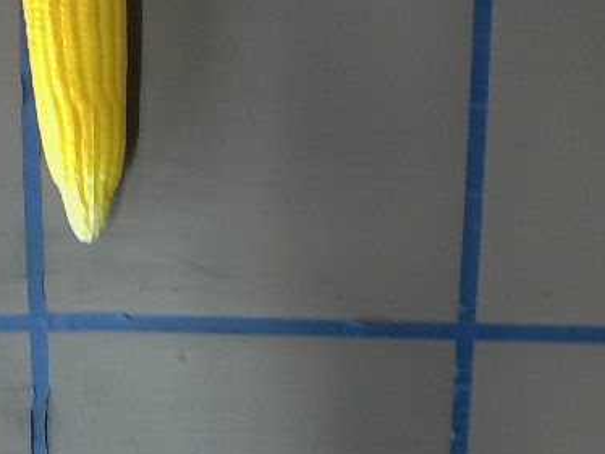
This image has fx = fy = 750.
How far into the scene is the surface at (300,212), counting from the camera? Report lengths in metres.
0.414
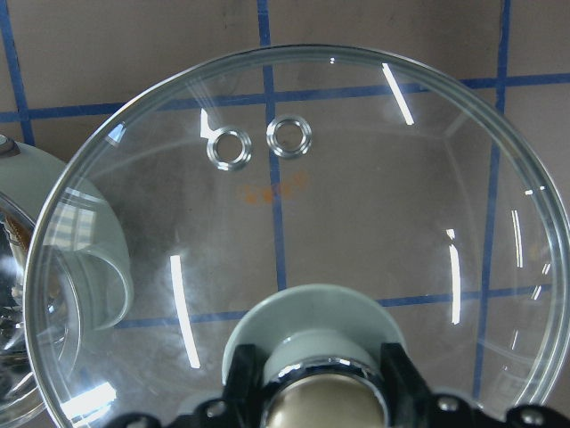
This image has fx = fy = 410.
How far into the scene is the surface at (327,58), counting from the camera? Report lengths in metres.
0.147
